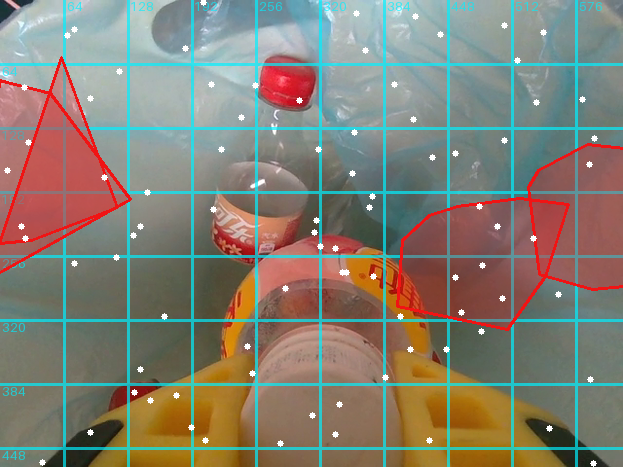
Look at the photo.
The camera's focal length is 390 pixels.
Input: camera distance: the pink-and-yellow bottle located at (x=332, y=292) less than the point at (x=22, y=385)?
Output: Yes.
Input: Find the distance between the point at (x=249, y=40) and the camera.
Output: I'd estimate 7.8in.
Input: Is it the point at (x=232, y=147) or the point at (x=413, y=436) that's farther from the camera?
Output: The farther one is the point at (x=232, y=147).
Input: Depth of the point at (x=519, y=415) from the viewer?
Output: The point at (x=519, y=415) sits about 2.5in away.
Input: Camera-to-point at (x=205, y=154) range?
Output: It's roughly 9.6in from the lens.
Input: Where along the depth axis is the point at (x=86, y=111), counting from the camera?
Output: 7.1in from the camera.
